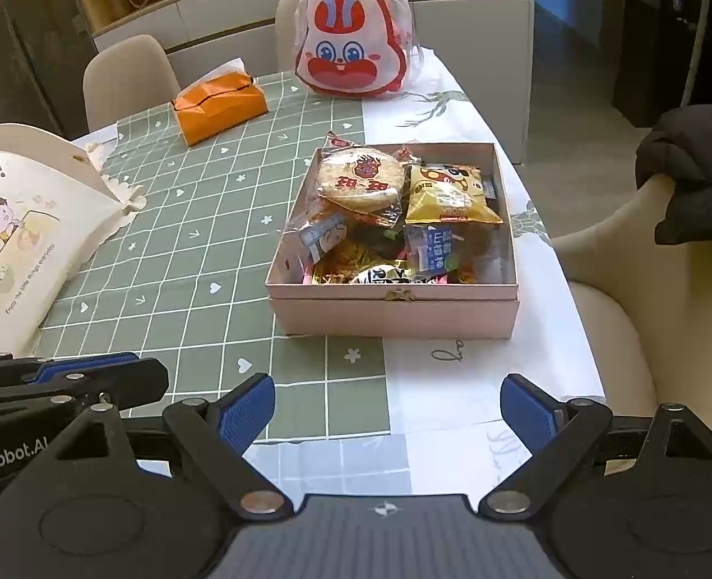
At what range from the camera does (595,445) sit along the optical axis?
2.74 inches

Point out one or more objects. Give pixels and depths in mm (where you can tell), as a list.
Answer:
- yellow packet (451, 194): 343 mm
- orange tissue box (218, 105): 632 mm
- open pink box (396, 315): 333 mm
- rabbit-face bag (353, 47): 581 mm
- cream tote bag (5, 231)
- round rice cracker pack (361, 180): 355 mm

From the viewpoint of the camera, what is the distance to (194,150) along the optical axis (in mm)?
647

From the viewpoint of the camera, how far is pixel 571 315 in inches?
13.03

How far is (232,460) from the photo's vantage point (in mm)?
68

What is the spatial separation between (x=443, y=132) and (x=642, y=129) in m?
1.999

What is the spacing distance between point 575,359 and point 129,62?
64.22 inches

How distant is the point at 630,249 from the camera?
24.06 inches

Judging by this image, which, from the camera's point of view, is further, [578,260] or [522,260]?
[578,260]

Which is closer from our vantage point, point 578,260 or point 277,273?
point 277,273

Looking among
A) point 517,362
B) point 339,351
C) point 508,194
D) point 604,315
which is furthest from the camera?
point 604,315

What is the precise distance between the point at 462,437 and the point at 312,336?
0.519 feet

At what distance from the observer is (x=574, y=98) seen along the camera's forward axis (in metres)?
2.035

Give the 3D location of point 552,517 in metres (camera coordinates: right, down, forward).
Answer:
(0.028, 0.034, 0.050)

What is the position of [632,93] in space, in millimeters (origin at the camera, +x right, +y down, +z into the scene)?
(1513, -1089, 1755)

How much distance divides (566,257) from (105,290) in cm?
78.0

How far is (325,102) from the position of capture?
2.175 feet

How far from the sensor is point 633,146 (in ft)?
5.564
